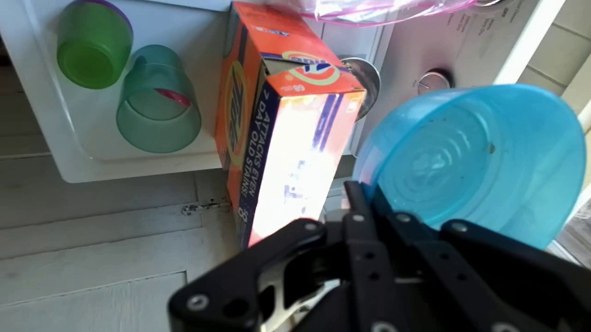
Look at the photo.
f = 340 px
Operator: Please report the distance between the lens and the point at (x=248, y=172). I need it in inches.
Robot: 14.5 in.
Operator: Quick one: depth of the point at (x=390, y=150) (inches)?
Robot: 5.8 in.
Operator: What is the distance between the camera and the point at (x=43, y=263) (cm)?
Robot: 67.9 cm.
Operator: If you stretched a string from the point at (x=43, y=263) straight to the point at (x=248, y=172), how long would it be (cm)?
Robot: 58.2 cm.
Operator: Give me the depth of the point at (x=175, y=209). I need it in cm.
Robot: 81.4 cm.
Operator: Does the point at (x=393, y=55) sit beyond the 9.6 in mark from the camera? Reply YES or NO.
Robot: YES.
